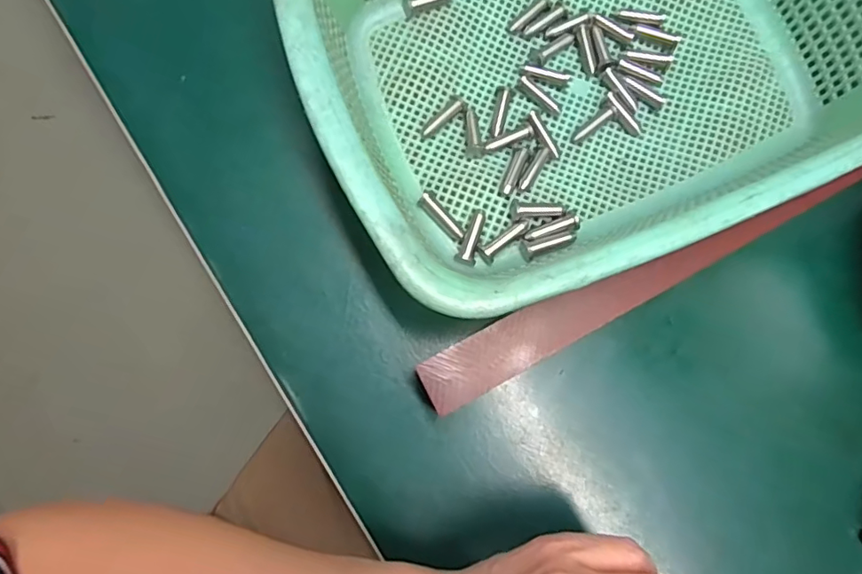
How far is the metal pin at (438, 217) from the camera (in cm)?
28.5
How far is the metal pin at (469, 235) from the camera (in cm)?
28.3
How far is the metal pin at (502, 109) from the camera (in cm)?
30.8
